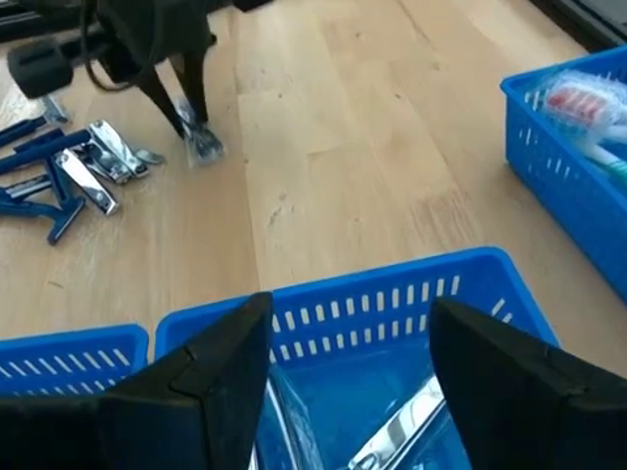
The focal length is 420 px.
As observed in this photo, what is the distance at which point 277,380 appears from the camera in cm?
20.4

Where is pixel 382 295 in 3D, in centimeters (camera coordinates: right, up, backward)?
(3.1, -2.8, -19.2)

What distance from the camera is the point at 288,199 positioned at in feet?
0.97

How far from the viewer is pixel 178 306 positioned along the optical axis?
0.25 metres

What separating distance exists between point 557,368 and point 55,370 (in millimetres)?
210

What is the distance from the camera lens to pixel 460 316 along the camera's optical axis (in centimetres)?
8.9

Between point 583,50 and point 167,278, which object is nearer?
point 167,278

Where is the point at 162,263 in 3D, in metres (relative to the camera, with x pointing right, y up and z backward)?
(-0.098, -0.018, -0.271)

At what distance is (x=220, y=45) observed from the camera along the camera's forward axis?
0.44 metres

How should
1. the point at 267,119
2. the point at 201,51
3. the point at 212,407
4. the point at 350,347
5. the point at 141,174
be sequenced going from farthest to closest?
1. the point at 267,119
2. the point at 141,174
3. the point at 201,51
4. the point at 350,347
5. the point at 212,407

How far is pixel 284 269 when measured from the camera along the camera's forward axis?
259 millimetres

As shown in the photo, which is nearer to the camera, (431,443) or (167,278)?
(431,443)

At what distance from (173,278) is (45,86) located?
145 mm

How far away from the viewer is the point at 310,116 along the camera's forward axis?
0.35 meters

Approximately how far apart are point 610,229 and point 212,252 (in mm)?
221

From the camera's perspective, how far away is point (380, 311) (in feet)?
0.65

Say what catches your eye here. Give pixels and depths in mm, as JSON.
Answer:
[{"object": "bins", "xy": [352, 327], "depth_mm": 202}]

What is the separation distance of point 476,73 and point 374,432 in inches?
11.92
